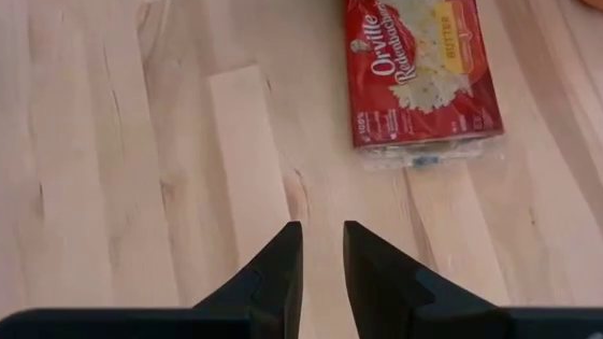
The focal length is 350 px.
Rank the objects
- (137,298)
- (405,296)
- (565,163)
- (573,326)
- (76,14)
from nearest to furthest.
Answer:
1. (573,326)
2. (405,296)
3. (137,298)
4. (565,163)
5. (76,14)

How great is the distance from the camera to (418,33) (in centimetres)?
26.3

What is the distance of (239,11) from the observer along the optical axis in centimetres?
28.9

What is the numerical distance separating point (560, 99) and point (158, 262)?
0.329 m

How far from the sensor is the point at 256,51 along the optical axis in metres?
0.281

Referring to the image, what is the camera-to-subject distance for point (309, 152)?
0.264 meters

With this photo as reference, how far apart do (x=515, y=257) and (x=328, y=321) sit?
0.463ft

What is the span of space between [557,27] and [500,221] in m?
0.168

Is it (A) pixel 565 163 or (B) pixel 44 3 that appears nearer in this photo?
(A) pixel 565 163

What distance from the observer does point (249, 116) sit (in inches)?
10.62

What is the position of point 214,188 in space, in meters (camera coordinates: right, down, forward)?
(-0.065, 0.015, 0.258)

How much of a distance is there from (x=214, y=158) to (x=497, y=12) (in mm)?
258

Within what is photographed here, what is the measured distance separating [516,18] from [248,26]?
0.219m

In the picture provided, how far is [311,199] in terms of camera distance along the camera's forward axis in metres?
0.257

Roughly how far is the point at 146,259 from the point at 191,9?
0.205m

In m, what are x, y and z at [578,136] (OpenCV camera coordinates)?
(0.211, -0.025, 0.267)

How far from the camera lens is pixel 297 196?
257mm

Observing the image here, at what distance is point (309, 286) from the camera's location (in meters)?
0.244

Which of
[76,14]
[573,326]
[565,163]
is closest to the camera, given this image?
[573,326]

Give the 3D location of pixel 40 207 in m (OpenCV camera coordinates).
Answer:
(-0.197, 0.028, 0.254)

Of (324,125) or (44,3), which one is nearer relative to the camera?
(324,125)

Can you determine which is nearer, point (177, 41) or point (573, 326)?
point (573, 326)

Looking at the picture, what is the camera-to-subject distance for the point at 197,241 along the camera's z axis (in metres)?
0.250
